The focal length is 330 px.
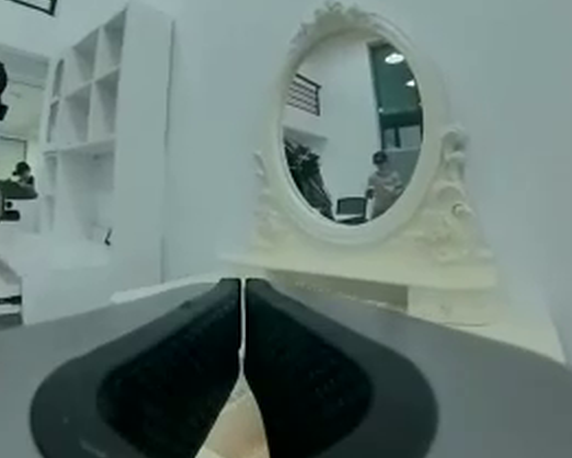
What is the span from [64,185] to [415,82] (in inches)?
70.46

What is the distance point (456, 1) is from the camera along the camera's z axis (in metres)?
0.706

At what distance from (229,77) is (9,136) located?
4061 mm

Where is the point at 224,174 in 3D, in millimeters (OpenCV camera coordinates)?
(-227, -198, 1213)

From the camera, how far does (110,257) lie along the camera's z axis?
124.0 centimetres

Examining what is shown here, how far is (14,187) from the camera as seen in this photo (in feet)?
6.126

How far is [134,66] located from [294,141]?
2.625 feet

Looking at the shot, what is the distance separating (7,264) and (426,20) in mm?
1608

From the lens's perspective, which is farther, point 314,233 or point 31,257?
point 31,257

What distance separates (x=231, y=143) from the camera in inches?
46.59

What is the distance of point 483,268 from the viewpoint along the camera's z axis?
2.473 feet

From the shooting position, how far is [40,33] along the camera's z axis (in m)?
2.354

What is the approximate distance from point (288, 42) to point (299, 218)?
1.946 ft

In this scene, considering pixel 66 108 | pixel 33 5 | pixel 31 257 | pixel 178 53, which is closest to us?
pixel 31 257

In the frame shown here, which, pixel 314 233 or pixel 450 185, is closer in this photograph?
pixel 450 185

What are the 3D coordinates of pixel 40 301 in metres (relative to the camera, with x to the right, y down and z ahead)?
(-0.835, 0.307, 1.019)

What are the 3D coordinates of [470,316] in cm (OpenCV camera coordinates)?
(37.1, 19.3, 67.1)

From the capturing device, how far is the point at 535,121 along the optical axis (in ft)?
2.206

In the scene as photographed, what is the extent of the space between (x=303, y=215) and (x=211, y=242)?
43.3 cm

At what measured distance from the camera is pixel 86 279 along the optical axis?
1157 mm

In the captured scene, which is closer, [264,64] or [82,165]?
[264,64]

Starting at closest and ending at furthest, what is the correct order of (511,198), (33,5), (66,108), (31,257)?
(511,198), (31,257), (66,108), (33,5)

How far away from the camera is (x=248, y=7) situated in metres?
1.075
